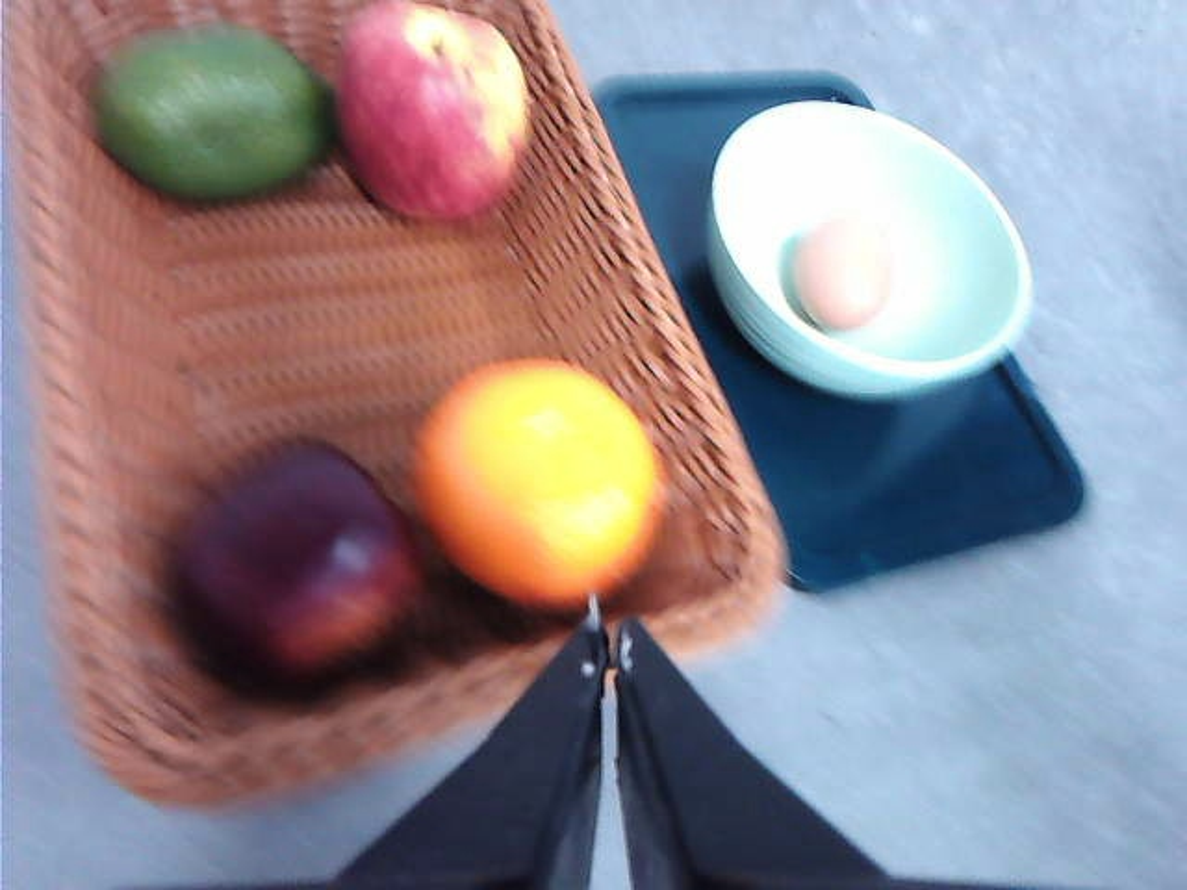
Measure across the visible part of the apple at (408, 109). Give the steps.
True span ≈ 6.9 cm
Edges: (338, 109), (527, 109)
Span in pixels = 527 - 338 = 189 px
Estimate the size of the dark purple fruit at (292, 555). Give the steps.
True span ≈ 5.9 cm
Edges: (225, 483), (371, 640)
Span in pixels = √((371 - 225)² + (640 - 483)²) = 214 px
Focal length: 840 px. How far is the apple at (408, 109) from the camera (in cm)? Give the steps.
Distance = focal length × true span / span in pixels = 840 × 6.9 / 189 = 30.7 cm
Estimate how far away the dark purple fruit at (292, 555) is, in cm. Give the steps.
Distance = focal length × true span / span in pixels = 840 × 5.9 / 214 = 23.2 cm
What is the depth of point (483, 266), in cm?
35.4
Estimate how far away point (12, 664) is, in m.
0.257
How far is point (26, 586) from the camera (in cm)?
26.8
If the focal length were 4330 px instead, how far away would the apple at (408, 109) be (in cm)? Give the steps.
Distance = focal length × true span / span in pixels = 4330 × 6.9 / 189 = 158.1 cm
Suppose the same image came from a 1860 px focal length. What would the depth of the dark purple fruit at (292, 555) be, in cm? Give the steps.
Distance = focal length × true span / span in pixels = 1860 × 5.9 / 214 = 51.3 cm
